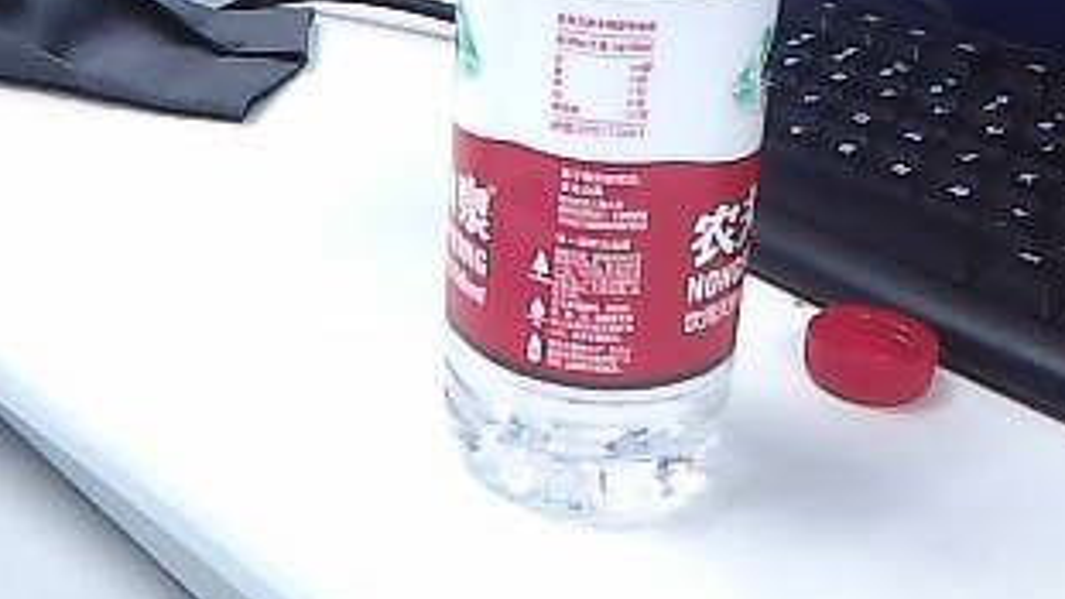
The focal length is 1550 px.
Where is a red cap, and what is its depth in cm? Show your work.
Pixel: (874, 354)
Edges: (806, 355), (936, 355)
Size in pixels = 936 − 806 = 130 px
Real size ≈ 3.1 cm
Depth = focal length × real size ÷ size in pixels = 1550 × 3.1 ÷ 130 = 37.0 cm
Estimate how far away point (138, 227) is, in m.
0.480
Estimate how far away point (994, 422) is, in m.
0.387
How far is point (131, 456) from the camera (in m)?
0.375
